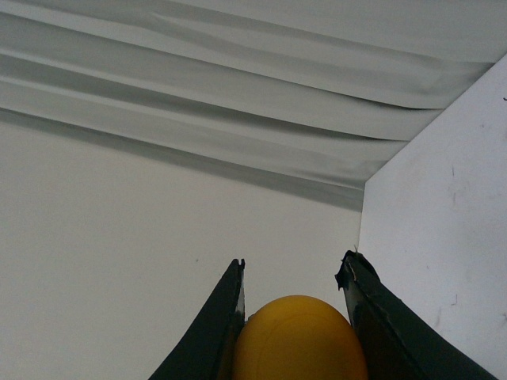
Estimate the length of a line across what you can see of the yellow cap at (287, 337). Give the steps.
True span ≈ 3.1 cm
Opposite edges: (238, 337), (356, 337)
Span in pixels = 356 − 238 = 118 px
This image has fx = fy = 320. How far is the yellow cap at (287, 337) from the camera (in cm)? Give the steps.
Distance from the camera = focal length × true span / span in pixels = 320 × 3.1 / 118 = 8.4 cm
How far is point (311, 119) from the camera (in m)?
0.652
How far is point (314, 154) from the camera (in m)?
0.806
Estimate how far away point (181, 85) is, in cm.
60.5
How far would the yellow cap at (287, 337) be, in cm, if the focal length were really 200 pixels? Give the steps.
Distance from the camera = focal length × true span / span in pixels = 200 × 3.1 / 118 = 5.3 cm
